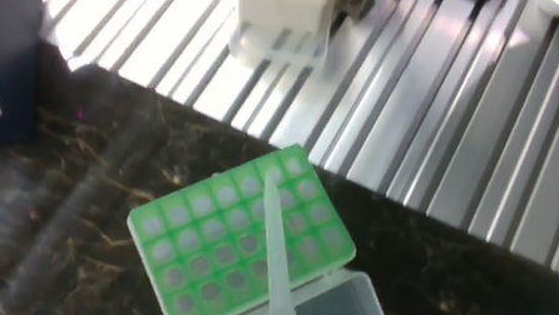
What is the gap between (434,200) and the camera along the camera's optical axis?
515mm

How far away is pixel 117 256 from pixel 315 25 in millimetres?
289

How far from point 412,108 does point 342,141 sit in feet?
0.26

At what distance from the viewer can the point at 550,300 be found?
484 mm

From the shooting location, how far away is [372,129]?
21.26 inches

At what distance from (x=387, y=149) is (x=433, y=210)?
0.07 meters

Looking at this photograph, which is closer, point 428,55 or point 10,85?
point 10,85

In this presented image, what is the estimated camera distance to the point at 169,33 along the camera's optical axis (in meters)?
0.57

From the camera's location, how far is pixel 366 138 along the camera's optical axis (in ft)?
1.76

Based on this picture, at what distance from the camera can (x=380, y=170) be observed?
0.52m

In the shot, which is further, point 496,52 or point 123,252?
point 496,52

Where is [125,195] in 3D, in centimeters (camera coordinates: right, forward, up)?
(-13.5, 49.9, -3.3)

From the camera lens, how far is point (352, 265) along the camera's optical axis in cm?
48.6

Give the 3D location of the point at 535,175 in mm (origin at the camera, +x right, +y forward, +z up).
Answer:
(242, 532, -17)

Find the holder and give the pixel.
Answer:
[242, 240]

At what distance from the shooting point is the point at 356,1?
59.1 centimetres

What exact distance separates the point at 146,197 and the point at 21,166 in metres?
0.11

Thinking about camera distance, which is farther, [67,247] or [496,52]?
[496,52]
